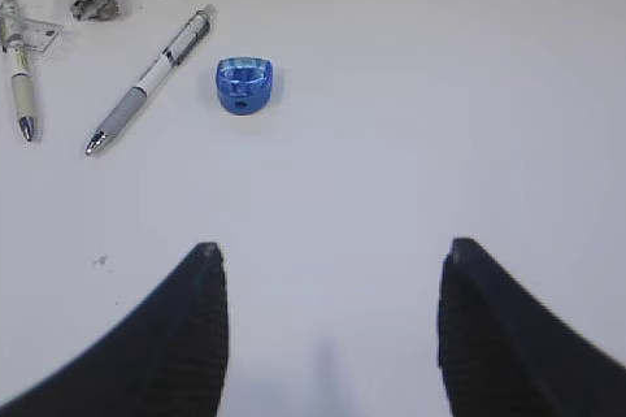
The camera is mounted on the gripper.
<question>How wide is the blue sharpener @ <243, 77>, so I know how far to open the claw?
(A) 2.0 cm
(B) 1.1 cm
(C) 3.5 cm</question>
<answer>(C) 3.5 cm</answer>
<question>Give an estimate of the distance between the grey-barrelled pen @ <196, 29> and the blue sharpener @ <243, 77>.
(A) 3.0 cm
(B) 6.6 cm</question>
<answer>(B) 6.6 cm</answer>
